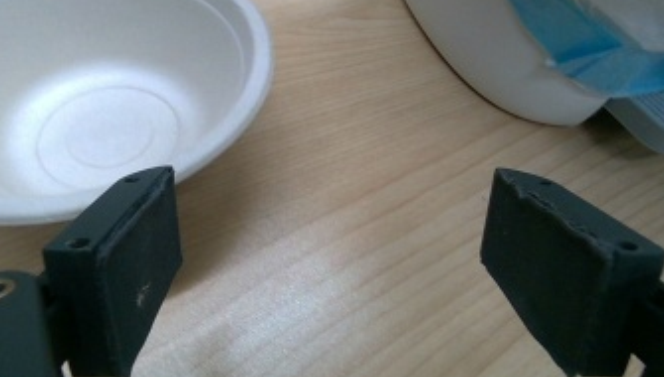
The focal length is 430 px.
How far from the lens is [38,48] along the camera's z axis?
17.5cm

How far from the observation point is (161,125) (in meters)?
0.183

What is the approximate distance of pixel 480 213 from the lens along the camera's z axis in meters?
0.181

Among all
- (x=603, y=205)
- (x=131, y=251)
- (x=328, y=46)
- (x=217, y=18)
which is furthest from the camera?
(x=328, y=46)

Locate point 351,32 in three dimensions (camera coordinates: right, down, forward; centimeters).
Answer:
(1.0, -8.4, 23.7)

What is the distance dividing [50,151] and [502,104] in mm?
202

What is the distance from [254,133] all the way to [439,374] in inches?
4.69

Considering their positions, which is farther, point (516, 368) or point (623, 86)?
point (623, 86)

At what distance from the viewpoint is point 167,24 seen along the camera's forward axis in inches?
7.21

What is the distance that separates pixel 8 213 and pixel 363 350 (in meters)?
0.111

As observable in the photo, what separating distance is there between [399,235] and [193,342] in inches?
3.35

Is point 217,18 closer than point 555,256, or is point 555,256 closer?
point 555,256

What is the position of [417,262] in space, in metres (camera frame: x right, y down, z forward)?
(0.032, 0.028, 0.164)

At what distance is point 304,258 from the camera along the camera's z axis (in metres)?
0.158

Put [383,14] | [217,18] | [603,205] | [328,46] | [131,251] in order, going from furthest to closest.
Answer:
[383,14] → [328,46] → [603,205] → [217,18] → [131,251]

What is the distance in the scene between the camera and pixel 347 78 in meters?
0.216

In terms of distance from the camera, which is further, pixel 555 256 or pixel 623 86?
pixel 623 86

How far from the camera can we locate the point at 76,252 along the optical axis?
6.5 cm

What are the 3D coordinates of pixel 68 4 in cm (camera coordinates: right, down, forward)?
(-11.1, -7.7, 17.5)

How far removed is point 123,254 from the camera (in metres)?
0.073

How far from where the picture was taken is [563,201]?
8.8cm

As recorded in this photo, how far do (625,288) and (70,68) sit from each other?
0.212 m
